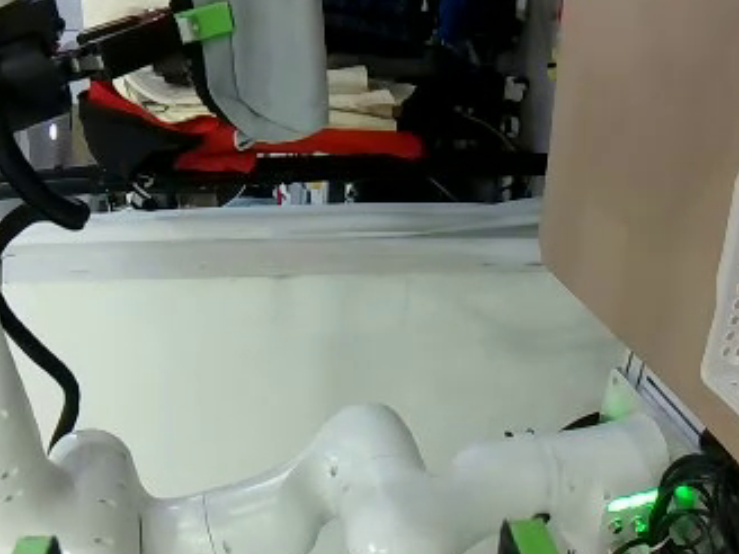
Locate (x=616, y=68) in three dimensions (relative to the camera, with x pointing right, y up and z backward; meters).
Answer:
(0.247, 0.205, -0.771)

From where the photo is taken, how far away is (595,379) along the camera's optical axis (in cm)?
215.0

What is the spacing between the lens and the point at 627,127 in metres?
0.763

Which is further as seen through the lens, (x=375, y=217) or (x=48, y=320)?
(x=375, y=217)

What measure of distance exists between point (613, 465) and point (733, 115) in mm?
444

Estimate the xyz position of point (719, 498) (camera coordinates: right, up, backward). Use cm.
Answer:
(36.4, -22.1, -76.9)

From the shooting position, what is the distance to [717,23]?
0.607m

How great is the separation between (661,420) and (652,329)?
0.810ft

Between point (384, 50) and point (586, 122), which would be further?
point (384, 50)

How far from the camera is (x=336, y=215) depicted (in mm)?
2292

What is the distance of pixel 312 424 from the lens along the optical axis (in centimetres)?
199.4

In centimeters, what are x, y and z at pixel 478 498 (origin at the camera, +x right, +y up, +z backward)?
(11.9, -23.2, -84.0)

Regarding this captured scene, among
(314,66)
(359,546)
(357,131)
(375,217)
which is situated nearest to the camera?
(314,66)

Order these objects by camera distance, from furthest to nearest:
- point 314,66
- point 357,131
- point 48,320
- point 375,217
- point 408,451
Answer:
point 375,217 > point 357,131 > point 48,320 > point 408,451 > point 314,66

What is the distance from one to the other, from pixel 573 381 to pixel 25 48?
1861 millimetres

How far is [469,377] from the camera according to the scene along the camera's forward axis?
6.725ft

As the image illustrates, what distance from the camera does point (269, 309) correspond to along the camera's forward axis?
6.136 feet

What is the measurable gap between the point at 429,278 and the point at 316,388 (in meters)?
0.379

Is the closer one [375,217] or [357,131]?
[357,131]

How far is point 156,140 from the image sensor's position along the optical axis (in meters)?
1.910

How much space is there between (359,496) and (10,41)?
1.810ft

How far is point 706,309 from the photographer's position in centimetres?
65.3

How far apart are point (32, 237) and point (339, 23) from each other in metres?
0.979
